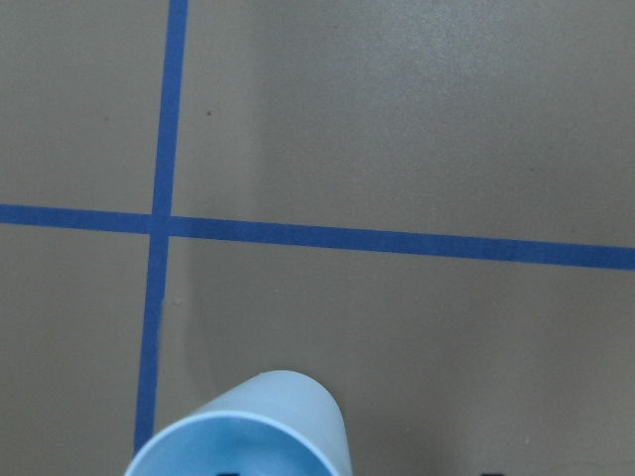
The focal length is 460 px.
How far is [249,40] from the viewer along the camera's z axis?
22.6 centimetres

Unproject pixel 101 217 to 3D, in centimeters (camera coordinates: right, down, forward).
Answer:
(-10.9, -1.0, 23.4)

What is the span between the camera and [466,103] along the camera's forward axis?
21.3cm

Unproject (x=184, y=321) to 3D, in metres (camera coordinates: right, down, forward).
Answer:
(-0.066, 0.042, 0.228)

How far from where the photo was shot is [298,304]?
22.1 centimetres

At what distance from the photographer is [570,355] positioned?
0.207 m

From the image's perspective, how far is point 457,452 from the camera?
8.34 inches

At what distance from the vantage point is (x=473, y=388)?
0.211 meters

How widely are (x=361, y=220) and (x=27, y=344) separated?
184 mm

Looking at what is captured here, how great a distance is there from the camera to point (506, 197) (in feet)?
0.691

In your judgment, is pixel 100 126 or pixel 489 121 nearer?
pixel 489 121

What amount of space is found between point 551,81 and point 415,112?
0.203 ft

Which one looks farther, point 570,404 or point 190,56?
point 190,56

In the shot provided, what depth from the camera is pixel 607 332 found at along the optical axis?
0.205 meters

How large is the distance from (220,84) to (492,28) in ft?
0.431

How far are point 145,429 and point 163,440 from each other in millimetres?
94

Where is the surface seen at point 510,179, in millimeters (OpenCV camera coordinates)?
(89, -26, 210)

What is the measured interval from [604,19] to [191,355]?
0.249m

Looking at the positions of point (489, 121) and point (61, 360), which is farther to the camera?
point (61, 360)

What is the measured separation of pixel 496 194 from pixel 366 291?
0.074 metres

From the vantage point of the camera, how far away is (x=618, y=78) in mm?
205
